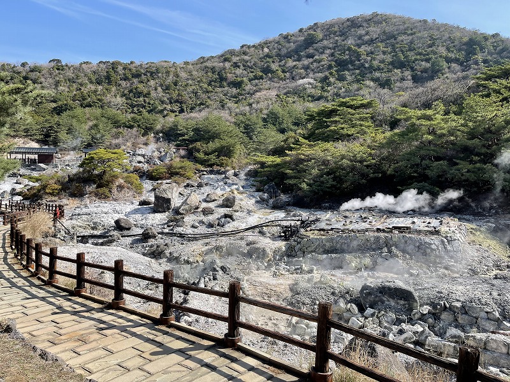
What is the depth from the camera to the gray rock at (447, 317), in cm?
868.8
